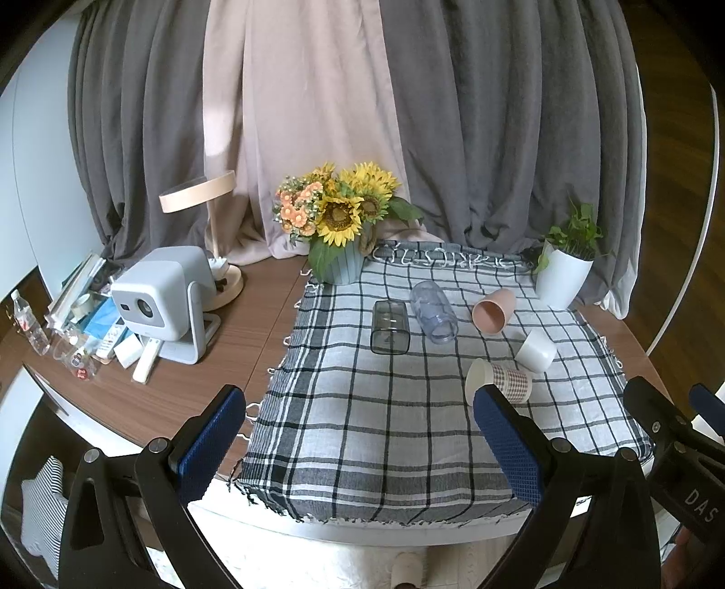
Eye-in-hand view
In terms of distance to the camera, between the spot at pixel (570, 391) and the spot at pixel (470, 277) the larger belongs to the spot at pixel (470, 277).
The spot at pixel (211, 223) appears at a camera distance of 25 inches.
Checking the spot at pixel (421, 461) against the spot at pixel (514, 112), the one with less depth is the spot at pixel (421, 461).
